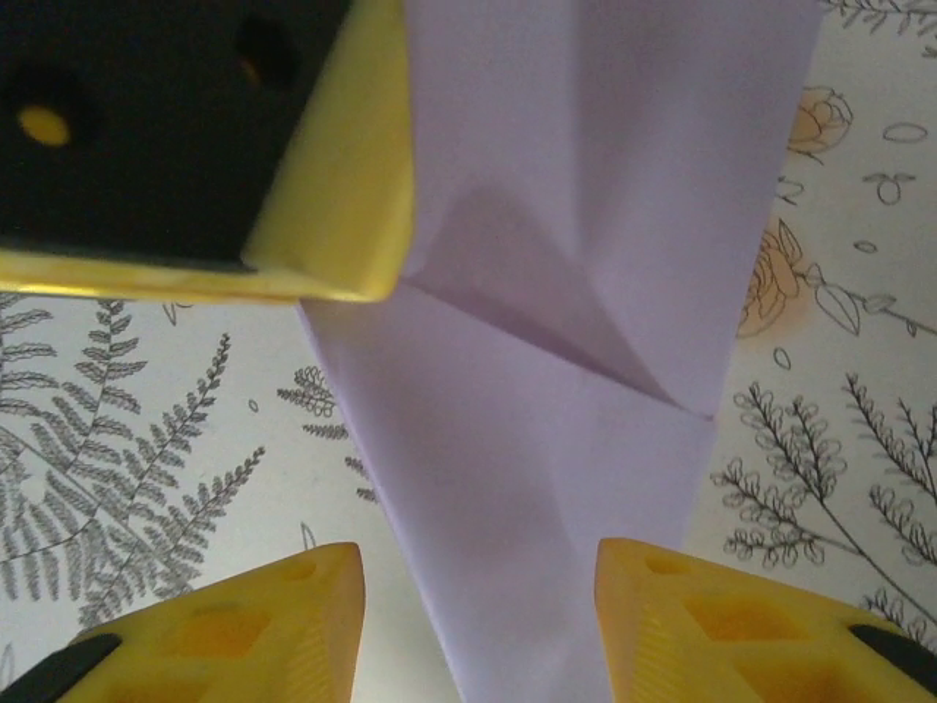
left/right shift for the pale lavender paper @ 529,394: right 1.0 centimeters
fingers-to-pale lavender paper @ 529,394 vertical offset, gripper frame: up 1.5 centimeters
axial distance tip to the pale lavender paper @ 529,394: 3.1 centimeters
